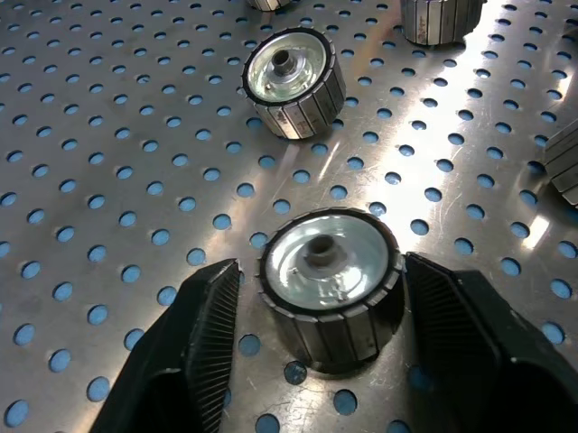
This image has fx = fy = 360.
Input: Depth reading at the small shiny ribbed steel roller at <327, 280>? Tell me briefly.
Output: Looks like 8.8 centimetres.
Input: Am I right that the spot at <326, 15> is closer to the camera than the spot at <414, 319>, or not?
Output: No
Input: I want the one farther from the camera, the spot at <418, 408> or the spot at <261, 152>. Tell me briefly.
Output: The spot at <261, 152> lies farther out.
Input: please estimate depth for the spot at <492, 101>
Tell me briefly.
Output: The camera is 15.0 centimetres from the spot at <492, 101>.
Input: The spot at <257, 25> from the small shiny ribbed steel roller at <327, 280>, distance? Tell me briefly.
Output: Looks like 15.4 centimetres.
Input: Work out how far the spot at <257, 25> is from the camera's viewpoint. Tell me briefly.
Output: Estimated at 18.4 centimetres.
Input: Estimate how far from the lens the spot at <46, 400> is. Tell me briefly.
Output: 9.7 centimetres or so.
